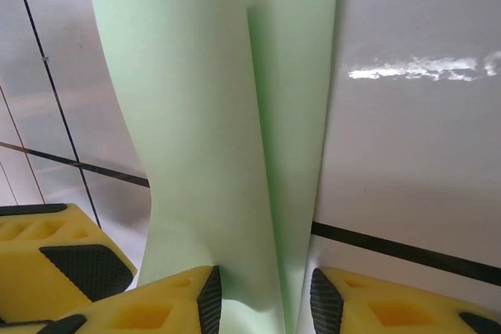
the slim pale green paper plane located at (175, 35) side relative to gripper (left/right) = left
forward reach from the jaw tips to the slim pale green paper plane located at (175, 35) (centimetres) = 3.1
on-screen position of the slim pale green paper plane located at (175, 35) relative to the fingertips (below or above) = above
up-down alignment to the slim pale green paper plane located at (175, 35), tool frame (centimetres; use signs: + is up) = +6.3
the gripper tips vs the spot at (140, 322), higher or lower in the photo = higher
